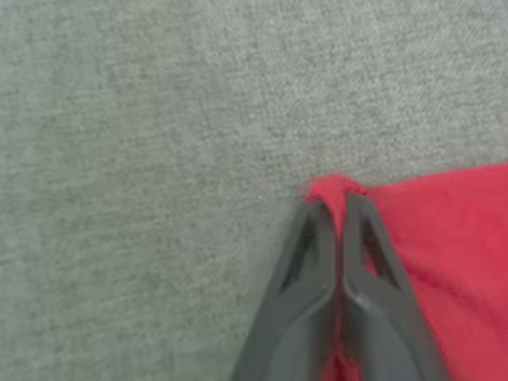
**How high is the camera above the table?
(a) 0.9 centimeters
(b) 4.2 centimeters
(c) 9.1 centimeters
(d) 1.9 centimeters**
(c) 9.1 centimeters

